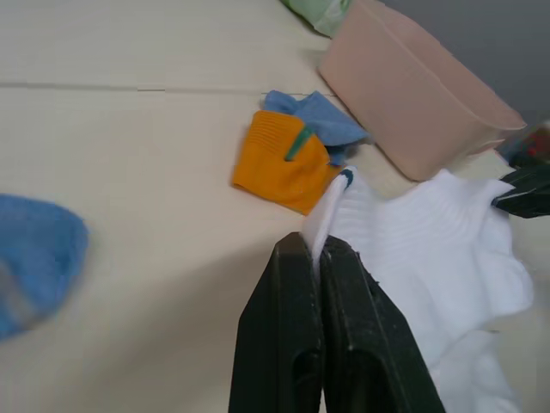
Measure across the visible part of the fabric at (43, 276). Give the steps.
Actual size ≈ 5.5 cm
Endpoints: (43, 202), (43, 317)
Size in pixels = 317 - 202 = 115 px
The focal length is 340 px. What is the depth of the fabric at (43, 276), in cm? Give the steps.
Distance = focal length × actual size / size in pixels = 340 × 5.5 / 115 = 16.3 cm
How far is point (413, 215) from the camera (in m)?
0.186
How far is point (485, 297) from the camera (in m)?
0.170
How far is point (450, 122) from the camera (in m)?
0.349
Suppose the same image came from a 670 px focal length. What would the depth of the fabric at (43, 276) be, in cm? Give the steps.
Distance = focal length × actual size / size in pixels = 670 × 5.5 / 115 = 32.0 cm
